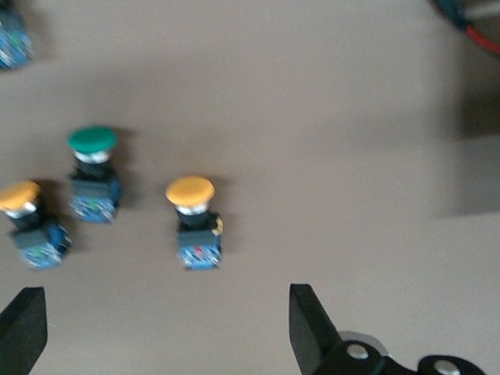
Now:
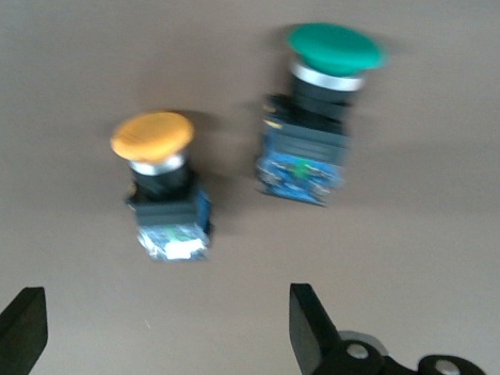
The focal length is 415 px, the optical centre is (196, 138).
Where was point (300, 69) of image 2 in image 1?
[76, 154]
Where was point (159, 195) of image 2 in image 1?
[24, 228]
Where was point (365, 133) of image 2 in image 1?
[136, 181]
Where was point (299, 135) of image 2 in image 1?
[85, 186]
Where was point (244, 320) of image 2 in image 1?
[110, 311]
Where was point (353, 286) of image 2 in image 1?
[166, 277]
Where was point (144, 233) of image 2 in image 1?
[21, 253]
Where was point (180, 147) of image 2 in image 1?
[30, 200]
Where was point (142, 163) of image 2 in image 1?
[9, 211]
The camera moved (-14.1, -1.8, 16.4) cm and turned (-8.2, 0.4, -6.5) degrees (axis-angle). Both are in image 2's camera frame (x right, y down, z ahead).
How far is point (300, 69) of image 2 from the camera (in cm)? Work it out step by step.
Match in image 1: (76, 154)
Lens distortion: small
Without the rotation = (76, 154) rotated by (8.2, -0.4, 6.5) degrees = (74, 81)
Parallax in x = 74 - 300 = -226 px
Pixels from centre = 74 - 196 = -122 px
Depth = (focal length * move right - pixels from centre * move ahead) / parallax = (415 * (-14.1) - (-122) * 16.4) / (-226) = (-5851.5 - (-2000.8)) / (-226) = -3850.7 / (-226) = 17.0 cm
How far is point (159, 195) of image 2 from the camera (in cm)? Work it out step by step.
Match in image 1: (24, 228)
Lens distortion: small
Without the rotation = (24, 228) rotated by (8.2, -0.4, 6.5) degrees = (18, 148)
Parallax in x = 18 - 159 = -141 px
Pixels from centre = 18 - 196 = -178 px
Depth = (focal length * move right - pixels from centre * move ahead) / parallax = (415 * (-14.1) - (-178) * 16.4) / (-141) = (-5851.5 - (-2919.2)) / (-141) = -2932.3 / (-141) = 20.8 cm
